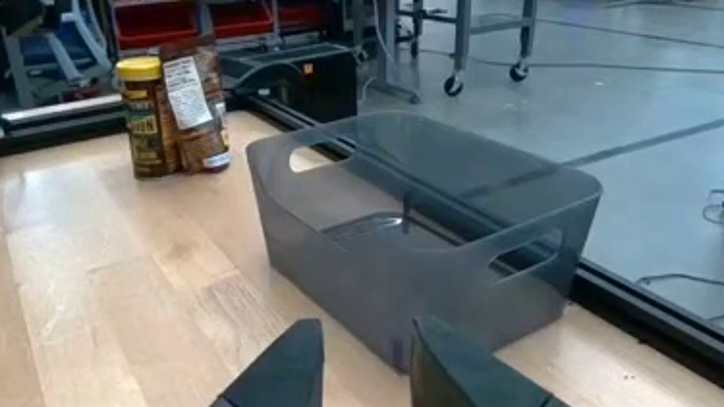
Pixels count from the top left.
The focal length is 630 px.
Taking depth into account, the spot at x=475, y=296 and the spot at x=159, y=361 are 7.0 inches apart.
From the lens, the spot at x=587, y=332 is about 14.3 inches away.
Relative to the camera, the spot at x=475, y=296 sits at a depth of 12.4 inches.
The distance between the lens and the spot at x=159, y=361 is 13.3 inches.
The spot at x=91, y=76 lies at roughly 114.4 inches from the camera.
